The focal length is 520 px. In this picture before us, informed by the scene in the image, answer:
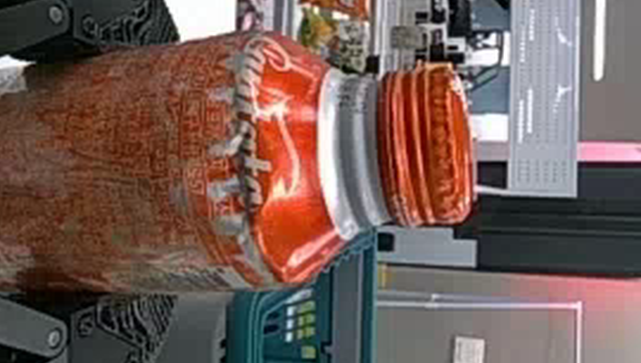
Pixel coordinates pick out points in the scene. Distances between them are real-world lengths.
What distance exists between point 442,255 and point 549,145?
0.910 m

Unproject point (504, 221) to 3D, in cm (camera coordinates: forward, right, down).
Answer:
(141.2, 52.1, 11.4)

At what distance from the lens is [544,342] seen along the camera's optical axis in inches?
81.81

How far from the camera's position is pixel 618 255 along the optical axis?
55.08 inches

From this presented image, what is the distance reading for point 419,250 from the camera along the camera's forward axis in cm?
224.3

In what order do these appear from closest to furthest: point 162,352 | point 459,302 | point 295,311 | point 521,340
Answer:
point 162,352, point 295,311, point 459,302, point 521,340

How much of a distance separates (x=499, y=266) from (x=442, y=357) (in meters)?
0.827

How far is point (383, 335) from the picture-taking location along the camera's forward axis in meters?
2.277

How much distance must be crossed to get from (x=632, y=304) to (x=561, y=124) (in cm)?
105.3

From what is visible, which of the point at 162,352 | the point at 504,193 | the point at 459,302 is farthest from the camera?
the point at 459,302

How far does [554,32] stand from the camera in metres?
1.423

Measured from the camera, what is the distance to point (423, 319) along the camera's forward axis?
2.227 m

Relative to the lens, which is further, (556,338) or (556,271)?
(556,338)

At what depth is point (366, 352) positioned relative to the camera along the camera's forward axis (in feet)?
1.651

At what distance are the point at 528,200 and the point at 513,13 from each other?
0.553 meters

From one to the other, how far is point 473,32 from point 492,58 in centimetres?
55.2

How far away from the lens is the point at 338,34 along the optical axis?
5.039ft

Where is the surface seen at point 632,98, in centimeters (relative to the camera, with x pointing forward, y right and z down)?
(446.8, 288.0, -76.7)

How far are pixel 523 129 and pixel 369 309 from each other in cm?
111.6

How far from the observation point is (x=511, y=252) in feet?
4.874

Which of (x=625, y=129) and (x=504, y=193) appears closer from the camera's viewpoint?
(x=504, y=193)

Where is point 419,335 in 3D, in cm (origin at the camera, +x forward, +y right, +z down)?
(223.0, 43.6, 67.7)

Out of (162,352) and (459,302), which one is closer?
(162,352)
